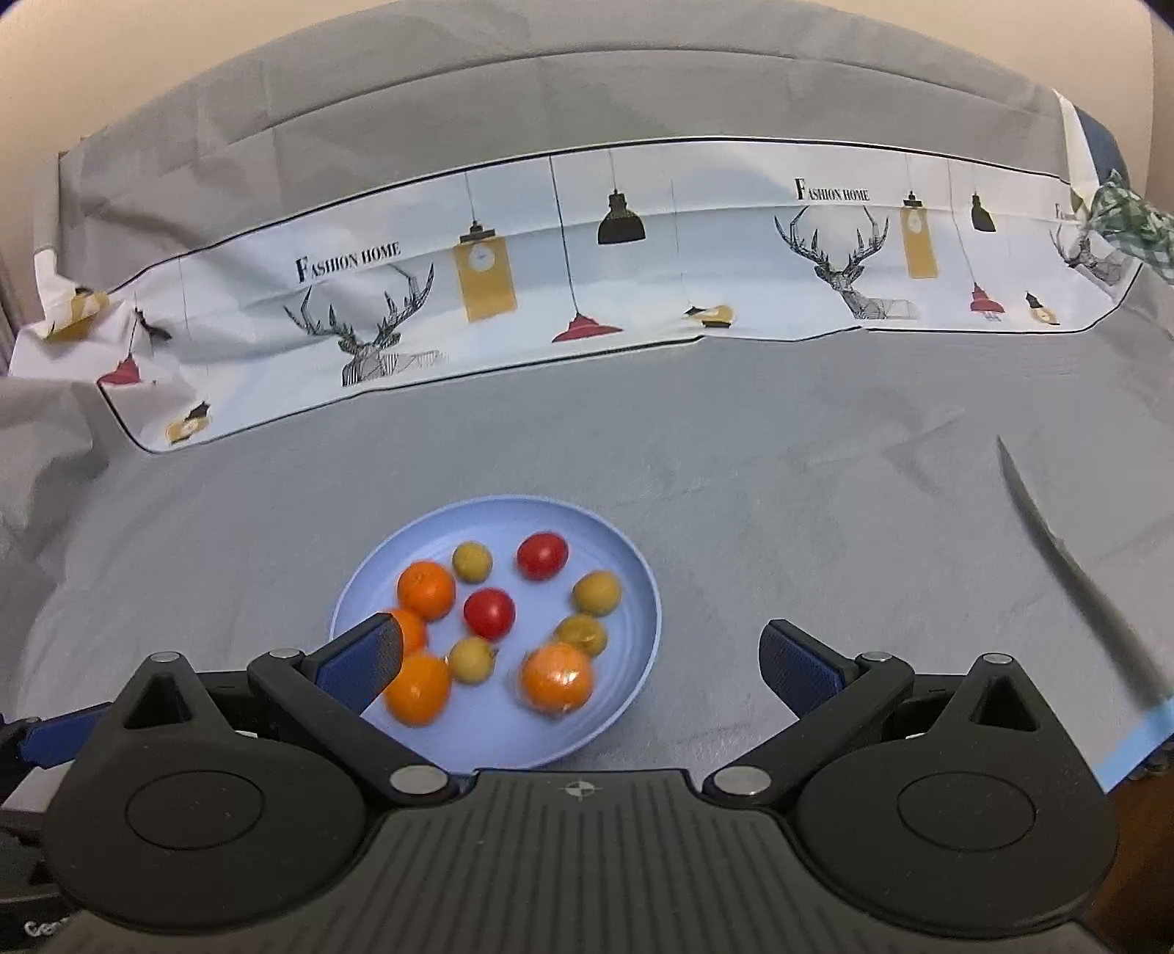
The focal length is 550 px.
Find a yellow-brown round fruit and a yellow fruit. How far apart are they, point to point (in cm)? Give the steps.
Yellow-brown round fruit: at (580, 630), depth ≈ 30.2 cm
Yellow fruit: at (470, 660), depth ≈ 29.3 cm
Offset across the image ≈ 6.4 cm
Depth offset = 30.2 - 29.3 = 0.9 cm
Straight-line distance = √(offset across the image² + depth offset²) = √(6.4² + 0.9²) = 6.5 cm
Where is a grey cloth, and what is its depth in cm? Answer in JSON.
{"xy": [365, 100], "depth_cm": 47.5}
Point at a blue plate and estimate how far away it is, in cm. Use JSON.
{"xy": [483, 726], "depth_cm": 28.1}
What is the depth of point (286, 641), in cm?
32.9
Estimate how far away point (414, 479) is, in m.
0.445
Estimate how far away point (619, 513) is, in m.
0.401
